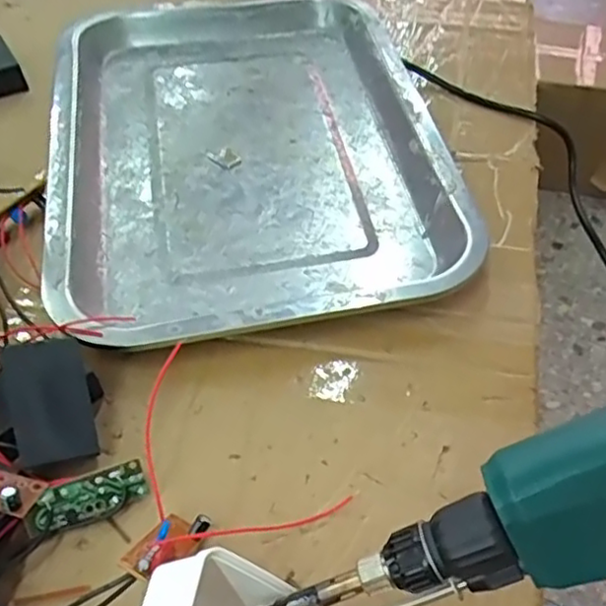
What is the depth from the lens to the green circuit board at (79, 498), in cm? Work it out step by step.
Edges: (25, 521), (147, 481)
Physical size across the view: about 4.9 cm
Size in the image = sqrt((147 - 25)^2 + (521 - 481)^2) = 128 px
Focal length: about 670 px
Distance = focal length * physical size / size in the image = 670 * 4.9 / 128 = 25.6 cm
